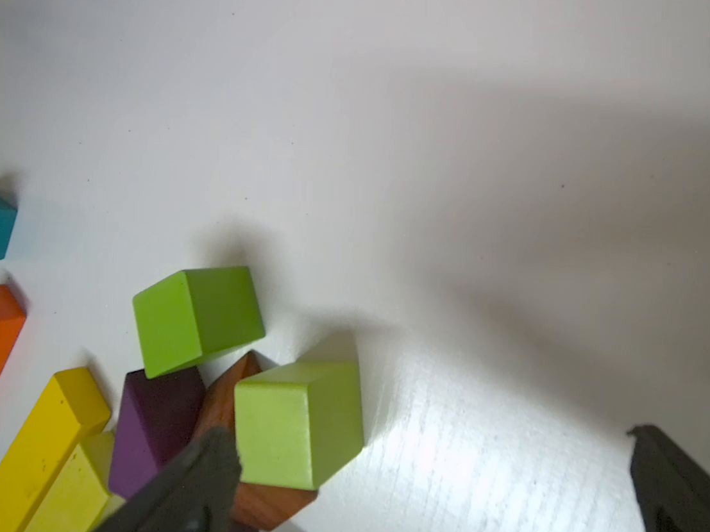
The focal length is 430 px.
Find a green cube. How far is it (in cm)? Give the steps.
Position in the image: (199, 314)
Opposite edges: (182, 271), (208, 357)
Size in pixels = √((208 − 182)² + (357 − 271)²) = 90 px
Physical size ≈ 3.0 cm
Depth = focal length × physical size ÷ size in pixels = 430 × 3.0 ÷ 90 = 14.3 cm
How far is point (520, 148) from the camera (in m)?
0.144
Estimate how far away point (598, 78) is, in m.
0.137
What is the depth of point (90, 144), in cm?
22.1
